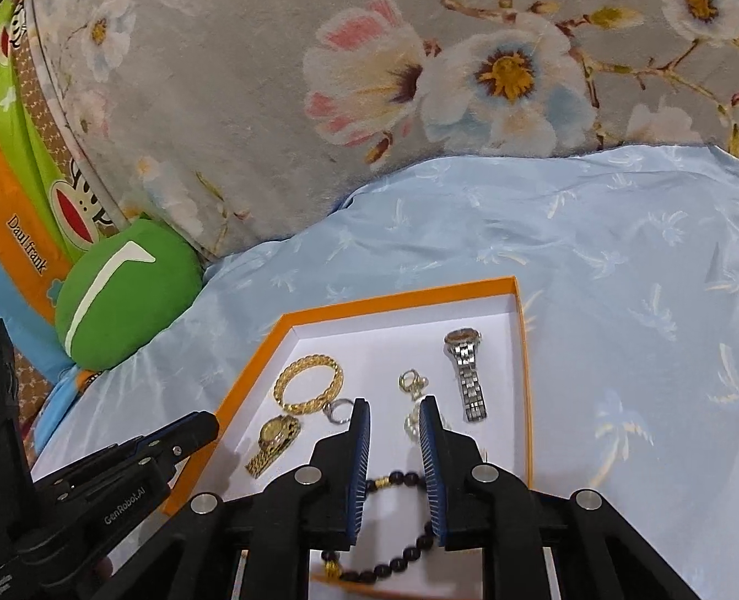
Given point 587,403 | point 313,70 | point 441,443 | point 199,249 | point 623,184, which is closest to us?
point 441,443

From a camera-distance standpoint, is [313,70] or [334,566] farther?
[313,70]

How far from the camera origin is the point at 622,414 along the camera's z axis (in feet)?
0.453

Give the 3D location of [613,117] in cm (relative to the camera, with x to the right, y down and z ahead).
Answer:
(30.1, -24.2, 30.4)

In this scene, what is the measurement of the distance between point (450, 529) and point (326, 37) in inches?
18.12

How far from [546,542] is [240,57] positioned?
0.533 m

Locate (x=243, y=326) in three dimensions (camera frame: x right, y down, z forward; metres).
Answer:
(-0.150, 0.030, 0.384)

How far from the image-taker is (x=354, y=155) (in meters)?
0.447

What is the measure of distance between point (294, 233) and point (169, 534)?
536mm

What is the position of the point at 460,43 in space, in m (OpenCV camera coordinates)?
(0.097, -0.299, 0.300)

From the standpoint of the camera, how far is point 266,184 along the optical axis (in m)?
0.501

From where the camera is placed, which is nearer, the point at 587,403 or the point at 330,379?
the point at 587,403

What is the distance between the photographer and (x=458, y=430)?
178mm

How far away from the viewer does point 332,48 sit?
334 mm

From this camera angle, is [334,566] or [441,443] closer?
[441,443]

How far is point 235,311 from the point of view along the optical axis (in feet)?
1.372

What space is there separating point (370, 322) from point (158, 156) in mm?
497

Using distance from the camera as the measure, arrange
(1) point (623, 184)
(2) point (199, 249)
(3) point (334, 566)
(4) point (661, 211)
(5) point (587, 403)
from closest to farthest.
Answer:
(3) point (334, 566)
(5) point (587, 403)
(4) point (661, 211)
(1) point (623, 184)
(2) point (199, 249)

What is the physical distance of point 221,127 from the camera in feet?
1.422

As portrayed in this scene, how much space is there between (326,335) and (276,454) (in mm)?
124

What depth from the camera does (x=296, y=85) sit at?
14.90 inches

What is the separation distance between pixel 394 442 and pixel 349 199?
38.4cm

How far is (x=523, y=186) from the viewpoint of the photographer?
1.086ft
